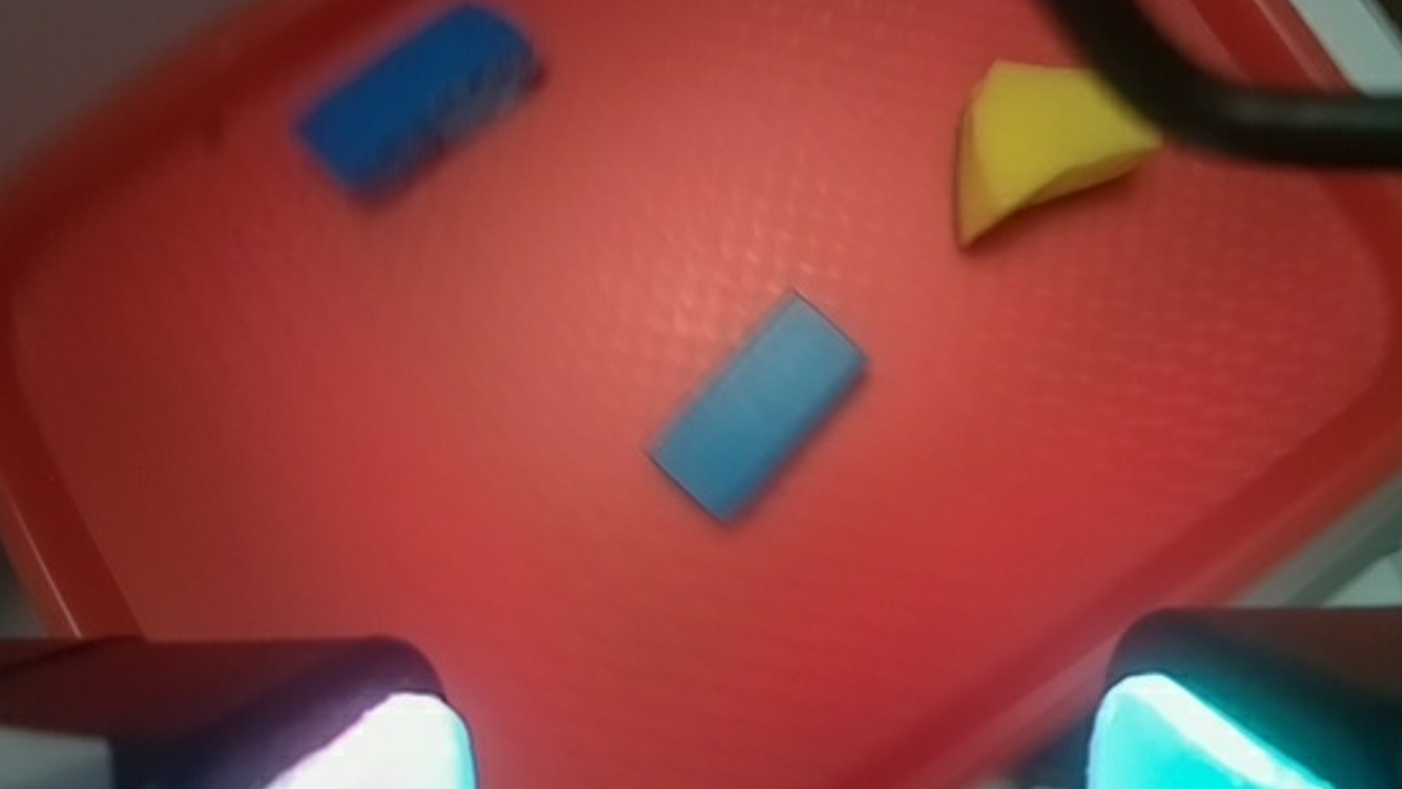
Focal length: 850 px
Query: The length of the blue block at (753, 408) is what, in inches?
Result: 2.4 in.
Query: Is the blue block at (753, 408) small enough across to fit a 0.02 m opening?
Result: Nope.
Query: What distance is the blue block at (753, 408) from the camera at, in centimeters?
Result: 23.5 cm.
